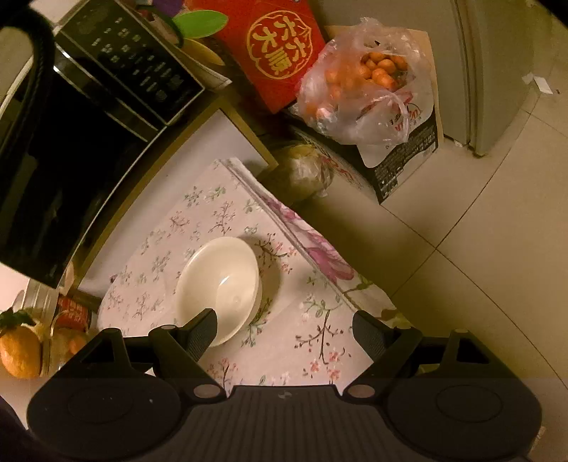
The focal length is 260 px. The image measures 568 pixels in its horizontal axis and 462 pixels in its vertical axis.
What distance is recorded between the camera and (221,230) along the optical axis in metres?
0.343

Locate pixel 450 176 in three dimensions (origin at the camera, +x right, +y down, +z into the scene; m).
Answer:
(0.393, -0.178, 0.523)

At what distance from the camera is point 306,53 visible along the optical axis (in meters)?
0.467

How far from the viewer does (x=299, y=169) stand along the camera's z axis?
61.6cm

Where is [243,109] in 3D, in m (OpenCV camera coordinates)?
(-0.108, -0.353, 0.587)

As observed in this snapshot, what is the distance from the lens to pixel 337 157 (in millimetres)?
541

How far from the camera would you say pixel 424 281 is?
1.562 ft

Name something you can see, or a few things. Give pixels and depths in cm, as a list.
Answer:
- red box [280,49]: 43.4 cm

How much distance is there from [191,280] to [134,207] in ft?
0.753

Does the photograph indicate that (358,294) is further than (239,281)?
No

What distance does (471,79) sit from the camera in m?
0.329

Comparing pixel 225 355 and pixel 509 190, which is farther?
pixel 509 190

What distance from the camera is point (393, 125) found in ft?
1.047

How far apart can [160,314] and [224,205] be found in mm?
181

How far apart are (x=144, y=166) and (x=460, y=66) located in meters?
0.611

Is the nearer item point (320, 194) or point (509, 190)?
point (509, 190)

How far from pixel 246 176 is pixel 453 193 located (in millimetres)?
461

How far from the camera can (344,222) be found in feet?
2.032
